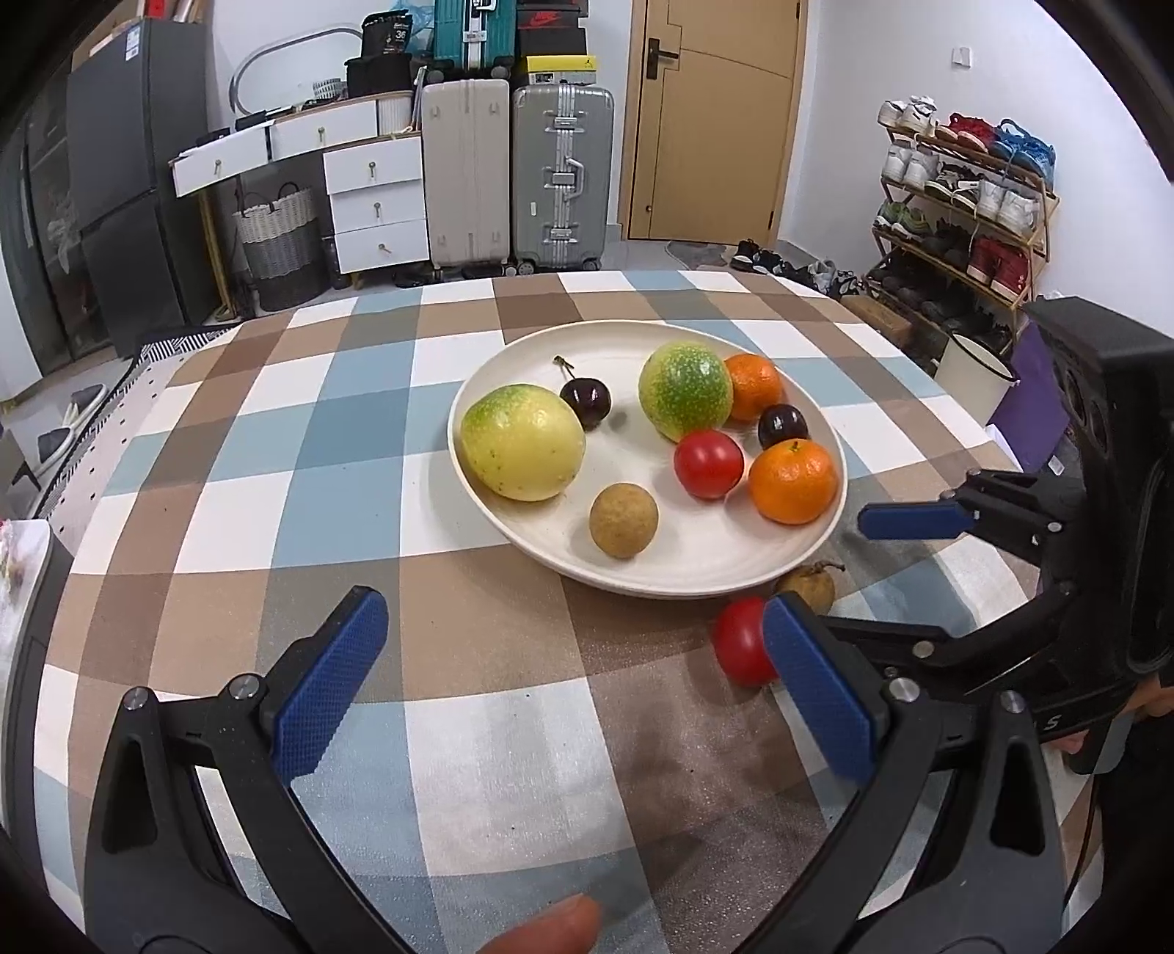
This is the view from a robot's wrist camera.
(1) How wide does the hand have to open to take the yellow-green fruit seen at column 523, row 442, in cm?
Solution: The yellow-green fruit seen at column 523, row 442 has a width of 4.6cm.
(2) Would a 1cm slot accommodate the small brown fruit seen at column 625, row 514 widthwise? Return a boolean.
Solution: false
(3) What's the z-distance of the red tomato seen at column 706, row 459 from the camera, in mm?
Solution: The estimated depth of the red tomato seen at column 706, row 459 from the camera is 189mm.
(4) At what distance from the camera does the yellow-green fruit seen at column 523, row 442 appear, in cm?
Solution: The z-distance from the camera to the yellow-green fruit seen at column 523, row 442 is 17.1cm.
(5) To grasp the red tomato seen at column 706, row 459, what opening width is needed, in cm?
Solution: To fit around the red tomato seen at column 706, row 459, the fingers should spread 3.0cm.
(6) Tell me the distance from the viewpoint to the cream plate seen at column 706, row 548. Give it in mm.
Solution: Along the camera's viewing axis, the cream plate seen at column 706, row 548 is 185mm out.
